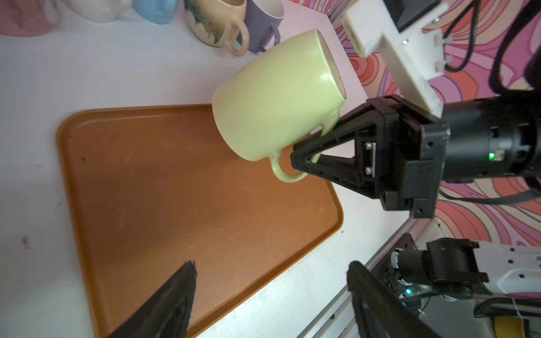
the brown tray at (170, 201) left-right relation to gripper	Left.
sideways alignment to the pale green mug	1 cm to the right.
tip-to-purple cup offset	1 cm to the left, 15 cm up and 38 cm forward.
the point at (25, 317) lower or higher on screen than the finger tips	Lower.
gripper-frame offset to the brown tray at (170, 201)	13 cm to the left, 6 cm down and 14 cm forward.
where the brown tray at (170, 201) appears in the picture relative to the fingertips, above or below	Above.
